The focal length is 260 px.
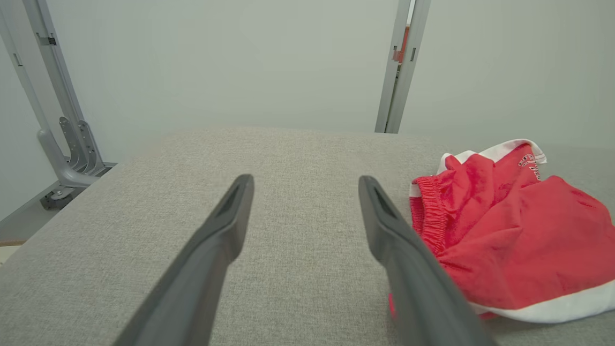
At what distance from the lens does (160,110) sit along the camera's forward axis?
2.708 feet

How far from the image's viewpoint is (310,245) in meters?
0.26

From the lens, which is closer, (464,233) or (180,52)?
(464,233)

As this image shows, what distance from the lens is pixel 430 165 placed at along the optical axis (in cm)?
39.6

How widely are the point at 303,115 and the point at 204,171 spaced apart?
0.51 m

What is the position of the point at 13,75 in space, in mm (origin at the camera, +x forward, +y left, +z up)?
(638, 811, 268)

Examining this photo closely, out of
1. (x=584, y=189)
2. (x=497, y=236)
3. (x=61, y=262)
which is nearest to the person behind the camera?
(x=497, y=236)

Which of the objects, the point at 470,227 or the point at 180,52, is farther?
the point at 180,52

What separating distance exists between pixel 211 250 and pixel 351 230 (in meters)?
0.22

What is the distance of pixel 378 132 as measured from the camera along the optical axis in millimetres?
840

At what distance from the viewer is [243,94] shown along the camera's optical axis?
0.79 meters

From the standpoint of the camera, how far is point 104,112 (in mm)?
833

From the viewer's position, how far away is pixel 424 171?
1.238 ft

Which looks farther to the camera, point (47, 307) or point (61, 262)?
point (61, 262)

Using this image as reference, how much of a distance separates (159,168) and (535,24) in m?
0.95

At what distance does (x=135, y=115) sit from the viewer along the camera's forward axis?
2.744ft

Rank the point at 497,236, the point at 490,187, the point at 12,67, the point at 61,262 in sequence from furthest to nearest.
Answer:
the point at 12,67, the point at 490,187, the point at 61,262, the point at 497,236

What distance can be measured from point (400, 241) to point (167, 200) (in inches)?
12.00

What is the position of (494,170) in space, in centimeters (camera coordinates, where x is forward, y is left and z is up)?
(32.9, -23.4, 0.4)

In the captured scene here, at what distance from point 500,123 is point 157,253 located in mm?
962

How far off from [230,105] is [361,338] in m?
0.75

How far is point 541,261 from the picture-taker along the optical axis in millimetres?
222

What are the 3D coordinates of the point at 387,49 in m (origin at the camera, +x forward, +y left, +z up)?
(0.713, -0.219, 0.342)
